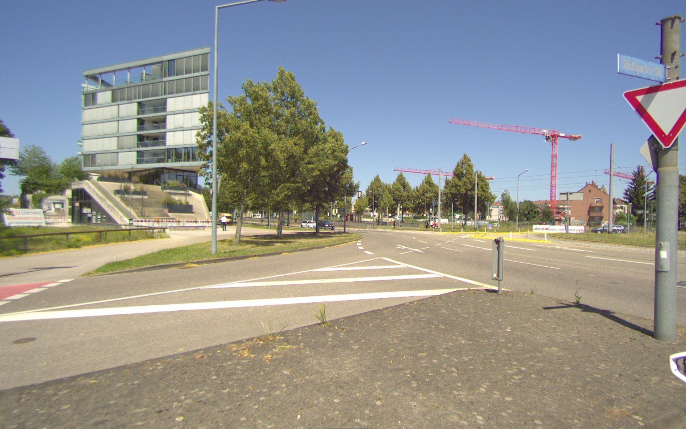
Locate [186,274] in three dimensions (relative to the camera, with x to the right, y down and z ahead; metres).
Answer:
(-4.05, 1.41, 8.96)

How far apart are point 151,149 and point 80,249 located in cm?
6103

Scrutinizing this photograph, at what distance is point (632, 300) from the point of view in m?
6.43

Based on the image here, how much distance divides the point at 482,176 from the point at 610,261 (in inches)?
2511

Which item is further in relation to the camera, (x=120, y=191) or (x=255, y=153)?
(x=120, y=191)

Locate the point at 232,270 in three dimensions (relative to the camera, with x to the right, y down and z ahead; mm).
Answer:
(-3095, 1403, 9644)

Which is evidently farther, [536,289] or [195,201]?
[195,201]

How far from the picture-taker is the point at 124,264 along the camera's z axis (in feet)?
33.9

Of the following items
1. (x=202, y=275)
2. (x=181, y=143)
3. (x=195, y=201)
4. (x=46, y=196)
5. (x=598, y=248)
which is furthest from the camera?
(x=46, y=196)

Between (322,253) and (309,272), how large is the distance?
5231mm

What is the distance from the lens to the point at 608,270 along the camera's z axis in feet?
32.6

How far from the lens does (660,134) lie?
13.5 feet

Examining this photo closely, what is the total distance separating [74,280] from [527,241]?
67.7ft

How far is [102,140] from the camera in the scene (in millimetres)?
68088

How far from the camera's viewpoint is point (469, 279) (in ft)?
27.7

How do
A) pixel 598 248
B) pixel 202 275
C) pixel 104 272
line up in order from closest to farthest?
pixel 202 275 < pixel 104 272 < pixel 598 248

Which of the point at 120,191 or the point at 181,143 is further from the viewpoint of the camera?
the point at 181,143

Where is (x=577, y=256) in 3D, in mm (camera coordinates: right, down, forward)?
(8727, 1412, 13245)

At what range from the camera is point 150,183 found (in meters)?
57.6

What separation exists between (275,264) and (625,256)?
41.4 feet

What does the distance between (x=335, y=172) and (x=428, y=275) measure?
68.1ft

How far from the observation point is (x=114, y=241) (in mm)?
18427

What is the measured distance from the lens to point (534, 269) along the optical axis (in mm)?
10006
